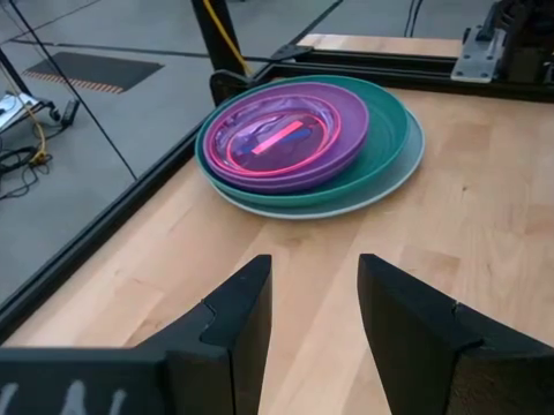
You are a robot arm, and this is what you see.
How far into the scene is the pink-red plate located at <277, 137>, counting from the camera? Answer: 44.7 centimeters.
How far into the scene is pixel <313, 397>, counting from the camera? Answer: 26.6 centimeters.
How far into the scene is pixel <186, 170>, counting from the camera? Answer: 49.0 centimeters.
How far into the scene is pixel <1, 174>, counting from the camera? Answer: 237.8 centimeters.
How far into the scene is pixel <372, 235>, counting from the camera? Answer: 36.2 centimeters.
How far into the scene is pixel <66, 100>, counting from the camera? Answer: 301.4 centimeters.
